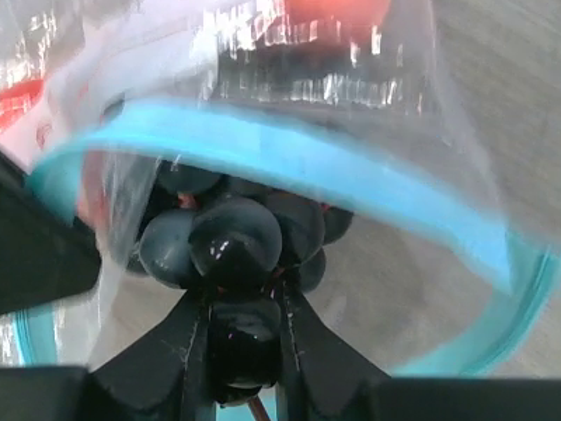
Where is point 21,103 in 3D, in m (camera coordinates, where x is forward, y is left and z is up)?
(0.169, 0.081, 0.034)

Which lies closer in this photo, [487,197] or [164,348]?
[164,348]

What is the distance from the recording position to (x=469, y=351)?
196 millimetres

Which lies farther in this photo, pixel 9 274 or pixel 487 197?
pixel 487 197

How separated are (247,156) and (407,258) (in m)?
0.128

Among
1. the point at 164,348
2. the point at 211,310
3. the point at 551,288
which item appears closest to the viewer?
the point at 164,348

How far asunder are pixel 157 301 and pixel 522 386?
20.0cm

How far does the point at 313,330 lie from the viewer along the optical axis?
0.339ft

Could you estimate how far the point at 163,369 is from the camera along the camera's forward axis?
0.082m

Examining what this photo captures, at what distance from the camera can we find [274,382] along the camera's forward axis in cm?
11.0

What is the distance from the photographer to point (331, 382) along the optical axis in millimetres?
78

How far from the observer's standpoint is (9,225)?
10.1 centimetres

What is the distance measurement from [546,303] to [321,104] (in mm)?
117

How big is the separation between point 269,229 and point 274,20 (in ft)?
0.163

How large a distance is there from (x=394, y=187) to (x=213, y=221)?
40 mm

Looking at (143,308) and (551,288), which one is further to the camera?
(143,308)

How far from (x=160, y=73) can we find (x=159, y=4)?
1.8 cm

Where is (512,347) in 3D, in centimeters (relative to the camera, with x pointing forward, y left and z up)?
(19.3, -8.1, -4.8)

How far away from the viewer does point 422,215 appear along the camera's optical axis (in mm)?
97

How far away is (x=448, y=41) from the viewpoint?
21.0cm

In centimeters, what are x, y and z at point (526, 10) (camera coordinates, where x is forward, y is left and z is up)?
(20.6, -9.0, 7.3)

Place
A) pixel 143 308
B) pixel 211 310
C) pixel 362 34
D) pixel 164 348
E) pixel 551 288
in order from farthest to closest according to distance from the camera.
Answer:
pixel 143 308
pixel 551 288
pixel 362 34
pixel 211 310
pixel 164 348

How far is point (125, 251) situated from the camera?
13.4 cm
